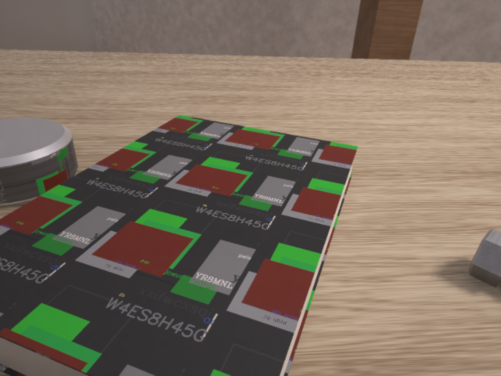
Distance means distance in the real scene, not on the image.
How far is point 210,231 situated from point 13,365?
9.8 centimetres

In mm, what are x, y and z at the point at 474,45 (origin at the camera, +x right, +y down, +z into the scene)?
(1187, -752, 2017)

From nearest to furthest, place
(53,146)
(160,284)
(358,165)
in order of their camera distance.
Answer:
1. (160,284)
2. (53,146)
3. (358,165)

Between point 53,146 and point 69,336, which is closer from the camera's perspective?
point 69,336

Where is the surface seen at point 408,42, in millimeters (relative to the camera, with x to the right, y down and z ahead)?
(511, -470, 1235)

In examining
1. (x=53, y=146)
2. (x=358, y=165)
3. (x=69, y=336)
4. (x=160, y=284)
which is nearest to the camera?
(x=69, y=336)

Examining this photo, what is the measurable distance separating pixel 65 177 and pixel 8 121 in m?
0.072

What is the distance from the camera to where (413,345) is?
0.171 meters

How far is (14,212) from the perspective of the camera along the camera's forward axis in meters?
0.204

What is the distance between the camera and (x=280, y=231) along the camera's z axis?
0.199 meters

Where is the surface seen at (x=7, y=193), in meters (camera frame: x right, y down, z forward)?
(-0.156, 0.004, 0.245)

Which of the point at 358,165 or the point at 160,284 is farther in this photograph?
the point at 358,165

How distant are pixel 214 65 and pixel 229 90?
15.4cm

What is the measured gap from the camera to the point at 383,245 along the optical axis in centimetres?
23.4

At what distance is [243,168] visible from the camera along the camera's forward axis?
0.261 metres

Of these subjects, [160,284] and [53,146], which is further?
[53,146]

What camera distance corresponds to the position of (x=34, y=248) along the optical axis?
0.179 metres

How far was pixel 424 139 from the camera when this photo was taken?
0.392 m

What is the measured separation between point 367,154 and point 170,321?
261 mm

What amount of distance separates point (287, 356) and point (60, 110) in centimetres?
38.3

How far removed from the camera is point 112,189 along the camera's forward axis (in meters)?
0.229

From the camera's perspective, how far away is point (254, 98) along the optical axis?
49.2cm

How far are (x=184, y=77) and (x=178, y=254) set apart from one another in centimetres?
43.9
